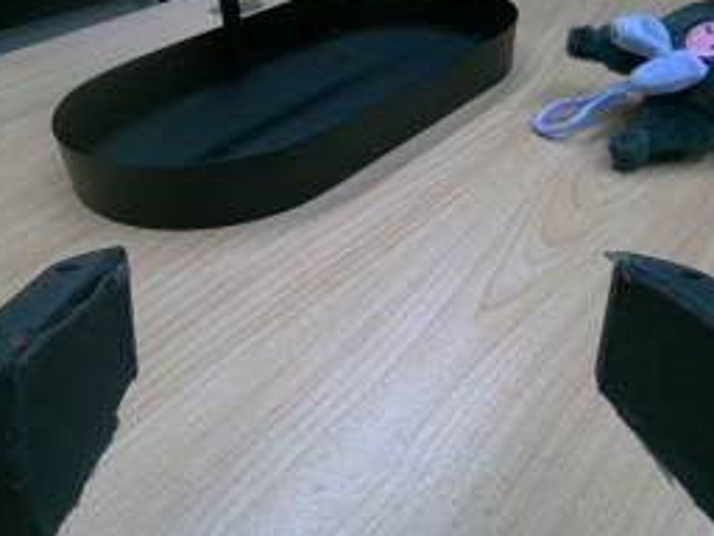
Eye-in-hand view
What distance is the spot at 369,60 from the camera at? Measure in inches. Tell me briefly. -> That's 15.6 in.
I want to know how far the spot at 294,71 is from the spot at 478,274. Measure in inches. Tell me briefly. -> I'd say 8.9 in.
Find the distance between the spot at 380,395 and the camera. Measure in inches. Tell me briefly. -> It's 7.1 in away.
